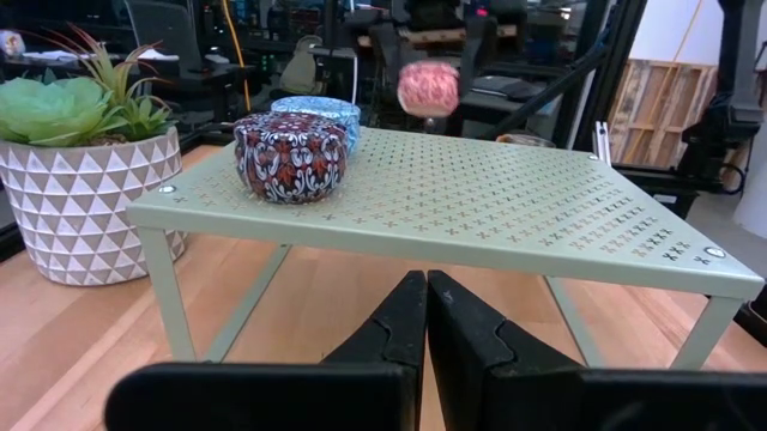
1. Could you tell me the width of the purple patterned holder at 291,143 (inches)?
2.1 inches or so.
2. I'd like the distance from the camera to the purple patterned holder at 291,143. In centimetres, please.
Depth: 18.2 centimetres.
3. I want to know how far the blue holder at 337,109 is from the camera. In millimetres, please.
Looks like 250 millimetres.
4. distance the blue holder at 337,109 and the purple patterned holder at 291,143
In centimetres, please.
I'd say 7.7 centimetres.
